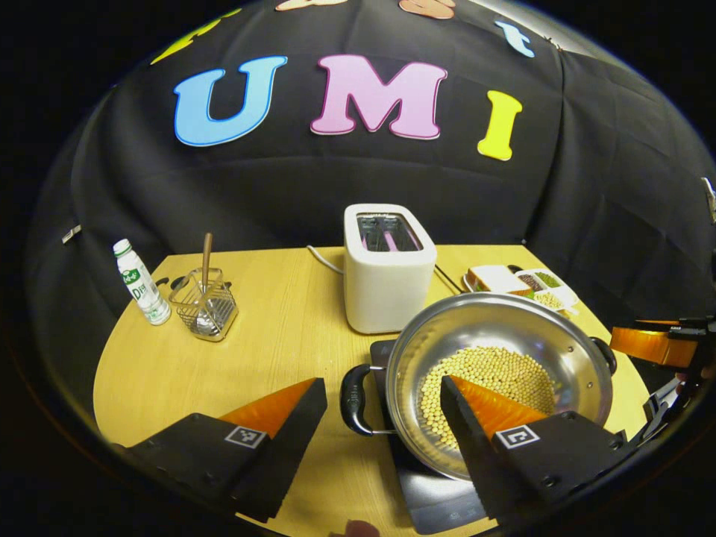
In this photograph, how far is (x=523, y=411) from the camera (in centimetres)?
7.6

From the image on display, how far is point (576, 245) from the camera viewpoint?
2.117 ft

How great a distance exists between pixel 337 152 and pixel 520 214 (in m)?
0.74

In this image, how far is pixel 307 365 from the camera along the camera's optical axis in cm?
34.9

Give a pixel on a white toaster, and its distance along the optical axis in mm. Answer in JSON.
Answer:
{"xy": [388, 271], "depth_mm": 311}

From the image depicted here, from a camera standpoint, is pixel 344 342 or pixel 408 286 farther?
pixel 344 342

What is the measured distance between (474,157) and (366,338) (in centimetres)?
67.6

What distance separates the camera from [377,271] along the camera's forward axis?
0.31 m

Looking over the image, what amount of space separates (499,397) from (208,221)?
0.82 m

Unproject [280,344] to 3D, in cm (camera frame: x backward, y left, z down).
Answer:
(-38.3, 13.7, 14.5)

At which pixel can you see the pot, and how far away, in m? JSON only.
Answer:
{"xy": [503, 328], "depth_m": 0.266}

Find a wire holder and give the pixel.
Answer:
[205, 306]

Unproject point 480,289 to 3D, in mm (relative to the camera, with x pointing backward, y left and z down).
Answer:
(-419, -233, 44)

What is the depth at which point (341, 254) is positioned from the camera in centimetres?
62.6

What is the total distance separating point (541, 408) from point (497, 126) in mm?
830

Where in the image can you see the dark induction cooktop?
[436, 498]

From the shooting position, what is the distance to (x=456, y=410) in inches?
3.92

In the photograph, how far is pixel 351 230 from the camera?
0.38 meters

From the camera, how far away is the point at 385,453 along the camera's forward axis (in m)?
0.22

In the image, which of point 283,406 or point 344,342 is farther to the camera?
point 344,342

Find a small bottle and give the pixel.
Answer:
(140, 282)

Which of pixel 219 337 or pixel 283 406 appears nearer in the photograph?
pixel 283 406

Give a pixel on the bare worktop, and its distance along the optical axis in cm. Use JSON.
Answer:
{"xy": [256, 335], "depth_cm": 39.5}
